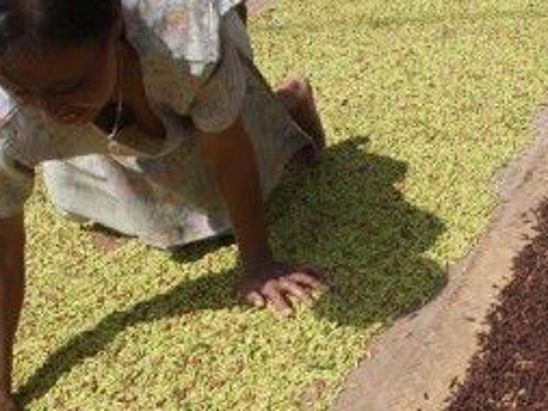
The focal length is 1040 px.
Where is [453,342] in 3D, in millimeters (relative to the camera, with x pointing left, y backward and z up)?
(-560, -3223, -428)

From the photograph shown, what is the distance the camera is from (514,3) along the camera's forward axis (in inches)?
242

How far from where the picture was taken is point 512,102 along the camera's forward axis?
15.7 feet

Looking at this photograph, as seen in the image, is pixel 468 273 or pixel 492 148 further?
pixel 492 148

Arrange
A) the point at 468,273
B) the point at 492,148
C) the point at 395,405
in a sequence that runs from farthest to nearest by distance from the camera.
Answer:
the point at 492,148 → the point at 468,273 → the point at 395,405

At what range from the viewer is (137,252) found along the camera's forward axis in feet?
13.0

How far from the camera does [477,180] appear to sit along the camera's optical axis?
4.13 m

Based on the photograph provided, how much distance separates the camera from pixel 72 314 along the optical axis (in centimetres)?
363

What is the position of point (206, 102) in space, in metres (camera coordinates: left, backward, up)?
(0.19, -3.00, 0.30)

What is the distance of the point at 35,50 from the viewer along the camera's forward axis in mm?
2291

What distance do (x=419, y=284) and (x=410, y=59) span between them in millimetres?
2250

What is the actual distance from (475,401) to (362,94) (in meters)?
2.43

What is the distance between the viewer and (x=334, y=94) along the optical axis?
16.9 ft

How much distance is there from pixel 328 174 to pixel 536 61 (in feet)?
5.06

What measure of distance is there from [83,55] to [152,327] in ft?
4.46

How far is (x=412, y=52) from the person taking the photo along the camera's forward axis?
18.3ft

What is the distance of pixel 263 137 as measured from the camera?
3789 millimetres

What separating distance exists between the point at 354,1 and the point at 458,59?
1401 millimetres

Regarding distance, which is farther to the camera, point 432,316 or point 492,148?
point 492,148

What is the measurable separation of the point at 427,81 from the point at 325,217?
1.46 metres

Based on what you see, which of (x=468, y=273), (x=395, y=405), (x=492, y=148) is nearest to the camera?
(x=395, y=405)

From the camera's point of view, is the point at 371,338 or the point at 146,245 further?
the point at 146,245

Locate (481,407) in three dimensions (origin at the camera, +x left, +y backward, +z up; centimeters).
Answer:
(-59, -293, -57)
